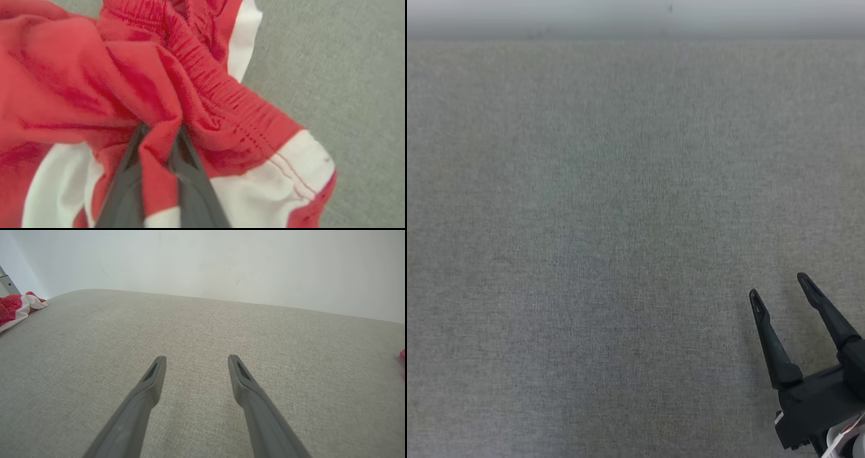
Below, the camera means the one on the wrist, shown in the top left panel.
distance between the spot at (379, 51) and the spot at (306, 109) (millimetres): 87
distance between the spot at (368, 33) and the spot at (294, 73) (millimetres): 82
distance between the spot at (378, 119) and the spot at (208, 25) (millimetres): 132
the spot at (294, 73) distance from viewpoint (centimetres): 19.3
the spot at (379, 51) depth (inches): 8.7
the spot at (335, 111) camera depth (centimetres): 18.9
